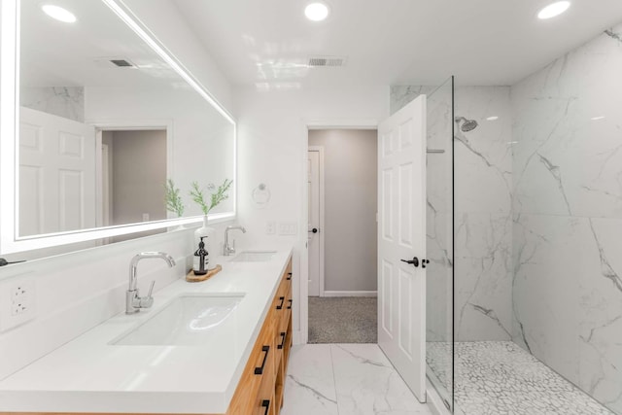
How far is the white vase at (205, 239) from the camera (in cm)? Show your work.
Edges: (206, 214), (202, 272)
Actual span ≈ 35.4 cm
Span in the image = √((206 − 202)² + (272 − 214)²) = 58 px
Focal length ≈ 300 px
Distance = focal length × actual span ÷ span in the image = 300 × 35.4 ÷ 58 = 183.1 cm
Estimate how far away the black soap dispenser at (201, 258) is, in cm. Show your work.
Edges: (201, 236), (200, 275)
Actual span ≈ 21.9 cm
Span in the image = √((201 − 200)² + (275 − 236)²) = 39 px
Distance = focal length × actual span ÷ span in the image = 300 × 21.9 ÷ 39 = 168.5 cm
